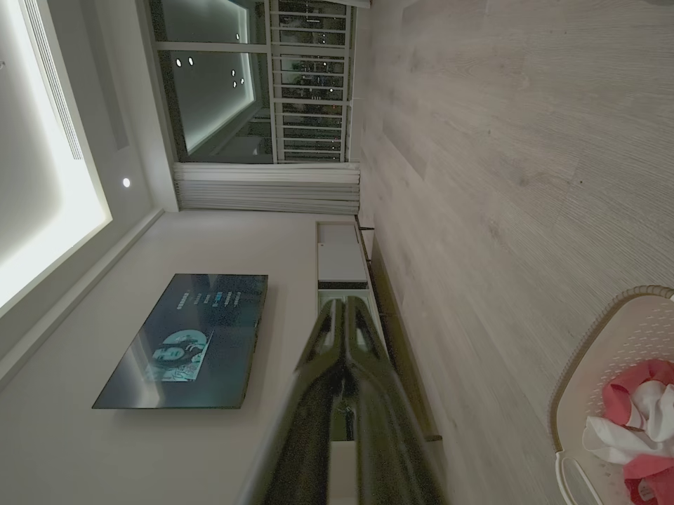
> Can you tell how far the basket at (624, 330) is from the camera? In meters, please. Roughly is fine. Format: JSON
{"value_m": 0.42}
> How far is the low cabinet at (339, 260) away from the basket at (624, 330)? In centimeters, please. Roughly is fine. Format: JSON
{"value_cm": 197}
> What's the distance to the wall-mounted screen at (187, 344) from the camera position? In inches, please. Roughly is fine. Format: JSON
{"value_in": 73}
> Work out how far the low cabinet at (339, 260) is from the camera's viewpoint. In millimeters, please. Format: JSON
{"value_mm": 2363}
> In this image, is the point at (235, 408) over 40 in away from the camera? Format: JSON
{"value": true}
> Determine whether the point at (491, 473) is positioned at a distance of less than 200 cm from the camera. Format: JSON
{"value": true}
